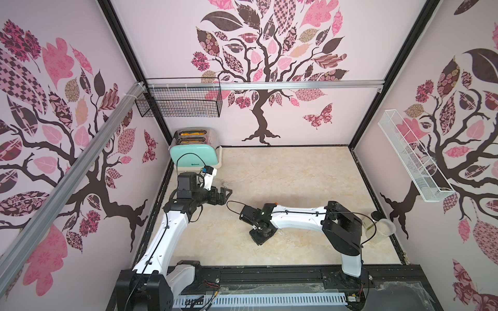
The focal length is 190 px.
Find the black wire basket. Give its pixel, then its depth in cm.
(202, 96), 95.0 cm
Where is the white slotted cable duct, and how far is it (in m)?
(337, 299), 0.713 m
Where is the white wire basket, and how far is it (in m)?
(429, 179), 0.673 m
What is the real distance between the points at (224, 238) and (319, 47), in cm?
95.9
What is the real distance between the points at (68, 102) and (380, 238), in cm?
122.0
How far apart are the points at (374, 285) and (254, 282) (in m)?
0.471
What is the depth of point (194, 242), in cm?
85.8
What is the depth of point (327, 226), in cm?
47.1
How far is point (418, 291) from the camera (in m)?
0.729
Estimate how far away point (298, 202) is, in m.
0.981
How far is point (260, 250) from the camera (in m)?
0.832
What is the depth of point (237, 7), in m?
0.718
